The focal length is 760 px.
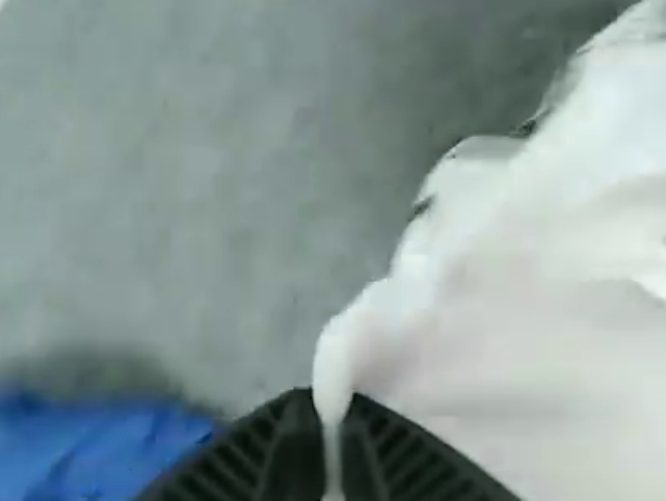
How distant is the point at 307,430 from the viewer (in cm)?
12.0

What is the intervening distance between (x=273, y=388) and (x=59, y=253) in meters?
0.13

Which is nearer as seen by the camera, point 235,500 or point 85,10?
point 235,500

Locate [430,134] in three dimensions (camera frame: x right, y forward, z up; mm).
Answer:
(40, 308, 47)

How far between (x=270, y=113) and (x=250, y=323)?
91 millimetres

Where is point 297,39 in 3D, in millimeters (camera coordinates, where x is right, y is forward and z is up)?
(-15, 333, 90)

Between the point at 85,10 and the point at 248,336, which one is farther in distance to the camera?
the point at 85,10

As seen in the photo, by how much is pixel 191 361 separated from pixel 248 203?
0.243 ft

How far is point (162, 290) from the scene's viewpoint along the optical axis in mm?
345

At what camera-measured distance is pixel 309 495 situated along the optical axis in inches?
4.85

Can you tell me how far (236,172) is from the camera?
0.34 metres

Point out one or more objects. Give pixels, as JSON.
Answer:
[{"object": "white shirt", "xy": [628, 331]}]

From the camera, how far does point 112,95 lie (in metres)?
0.36

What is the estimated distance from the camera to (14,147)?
38.2 cm

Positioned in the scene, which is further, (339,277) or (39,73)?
(39,73)

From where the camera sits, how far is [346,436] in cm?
12.0

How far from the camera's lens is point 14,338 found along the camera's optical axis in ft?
1.22

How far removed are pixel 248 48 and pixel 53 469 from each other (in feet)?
0.64
